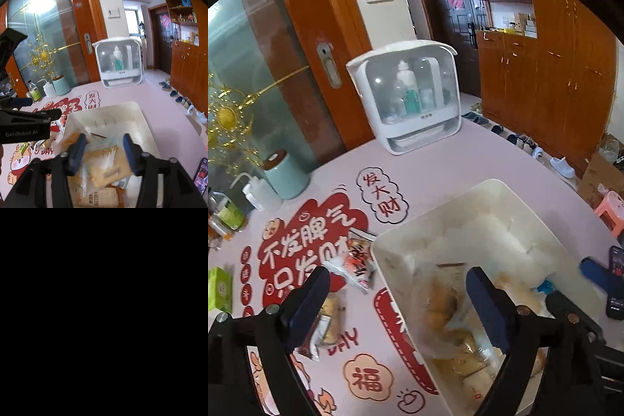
The red-and-white packet at (359, 259) and the spot at pixel (290, 314): which one is nearer to the camera?
Answer: the spot at pixel (290, 314)
Which lies at the greater depth: the white bin at (493, 198) or the squeeze bottle at (259, 192)?
Answer: the squeeze bottle
What distance separates the pink printed tablecloth at (445, 167) from the camera? (in cm) Round it.
Answer: 49 centimeters
Range to the green-labelled bottle at (228, 214)? (in cm) Round it.
Answer: 41 centimeters
